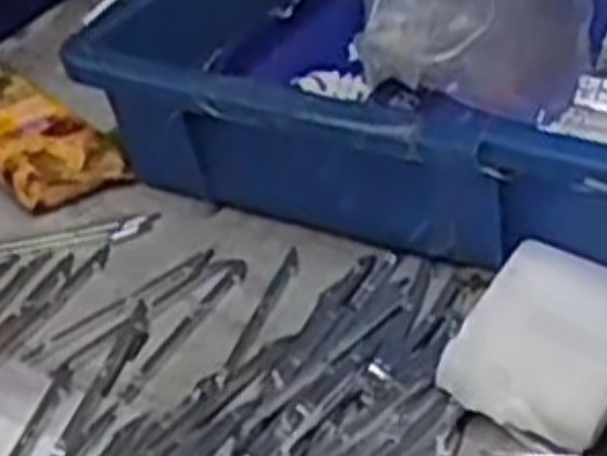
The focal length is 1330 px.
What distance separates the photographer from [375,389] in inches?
18.63

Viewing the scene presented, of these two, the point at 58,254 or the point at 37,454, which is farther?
the point at 58,254

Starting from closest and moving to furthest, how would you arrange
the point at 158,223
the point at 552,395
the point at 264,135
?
the point at 552,395, the point at 264,135, the point at 158,223

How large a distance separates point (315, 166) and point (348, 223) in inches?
1.46

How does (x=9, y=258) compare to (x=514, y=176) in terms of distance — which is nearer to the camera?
(x=514, y=176)

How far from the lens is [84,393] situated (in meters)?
0.513

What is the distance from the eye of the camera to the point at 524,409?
45.3cm

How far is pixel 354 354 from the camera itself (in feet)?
1.629

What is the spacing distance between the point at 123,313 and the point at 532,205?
0.572ft

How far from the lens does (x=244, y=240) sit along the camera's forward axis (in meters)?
0.582

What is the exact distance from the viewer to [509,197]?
0.491 meters

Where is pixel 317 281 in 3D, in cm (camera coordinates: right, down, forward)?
(0.6, 2.2, 55.0)

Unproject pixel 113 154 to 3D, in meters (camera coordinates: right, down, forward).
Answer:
(-0.086, -0.033, 0.614)

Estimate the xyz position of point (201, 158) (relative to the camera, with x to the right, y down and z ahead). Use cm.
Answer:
(-4.3, -3.0, 57.5)

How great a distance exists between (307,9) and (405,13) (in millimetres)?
101

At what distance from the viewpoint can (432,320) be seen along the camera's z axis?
51.3 centimetres

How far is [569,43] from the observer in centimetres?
63.6

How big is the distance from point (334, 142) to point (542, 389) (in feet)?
0.432

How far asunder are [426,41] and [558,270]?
0.523ft

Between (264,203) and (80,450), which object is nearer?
(80,450)

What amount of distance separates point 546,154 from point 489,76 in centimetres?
16.7

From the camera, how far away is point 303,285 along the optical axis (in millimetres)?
550

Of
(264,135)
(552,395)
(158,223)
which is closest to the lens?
(552,395)
